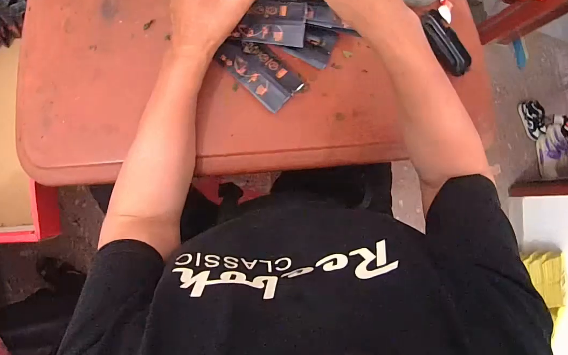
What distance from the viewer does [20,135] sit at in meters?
0.353

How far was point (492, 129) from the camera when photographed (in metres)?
0.504

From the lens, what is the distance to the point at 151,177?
33.2 centimetres

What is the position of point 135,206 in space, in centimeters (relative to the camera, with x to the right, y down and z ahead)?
(-15.7, 3.3, 32.7)

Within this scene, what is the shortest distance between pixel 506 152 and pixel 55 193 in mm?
1967

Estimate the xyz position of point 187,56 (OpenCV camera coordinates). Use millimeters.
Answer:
(-99, -125, 317)

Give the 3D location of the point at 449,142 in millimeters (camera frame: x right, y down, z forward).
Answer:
(168, -32, 303)

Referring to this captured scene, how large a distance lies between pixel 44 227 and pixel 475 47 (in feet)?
2.628

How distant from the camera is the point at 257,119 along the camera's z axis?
0.404 m

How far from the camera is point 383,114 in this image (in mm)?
449

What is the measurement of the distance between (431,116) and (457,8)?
357 mm

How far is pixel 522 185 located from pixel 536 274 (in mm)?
608

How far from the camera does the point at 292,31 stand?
1.235ft

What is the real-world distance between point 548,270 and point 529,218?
0.344 metres

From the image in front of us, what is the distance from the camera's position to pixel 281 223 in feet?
1.070

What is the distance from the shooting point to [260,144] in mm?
413

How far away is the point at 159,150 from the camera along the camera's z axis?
1.093 ft
